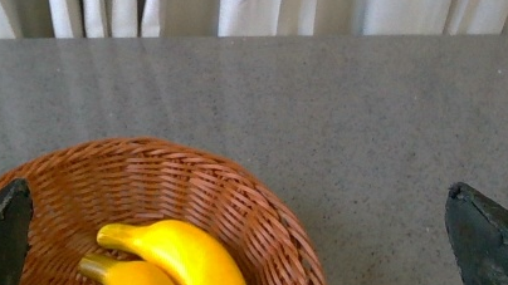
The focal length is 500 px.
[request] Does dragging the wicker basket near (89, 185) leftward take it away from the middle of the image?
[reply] Yes
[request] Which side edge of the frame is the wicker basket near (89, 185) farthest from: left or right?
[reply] Right
